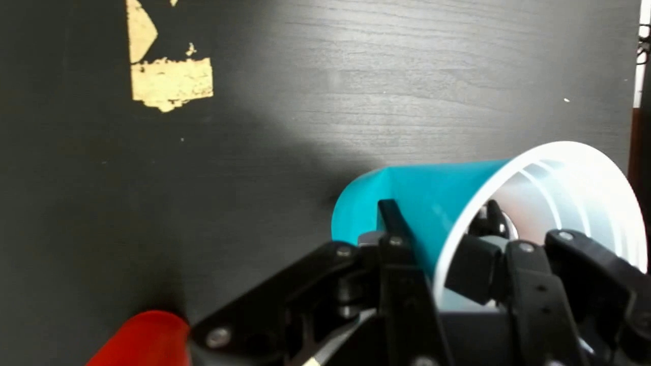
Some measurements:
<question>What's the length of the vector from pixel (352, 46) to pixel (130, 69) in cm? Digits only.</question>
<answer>14.4</answer>
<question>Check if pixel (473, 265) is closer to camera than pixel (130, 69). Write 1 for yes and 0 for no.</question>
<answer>1</answer>
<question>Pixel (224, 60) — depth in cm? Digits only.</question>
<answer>24.3</answer>
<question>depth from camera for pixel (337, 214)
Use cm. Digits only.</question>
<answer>25.1</answer>
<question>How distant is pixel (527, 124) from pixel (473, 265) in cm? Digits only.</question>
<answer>21.7</answer>
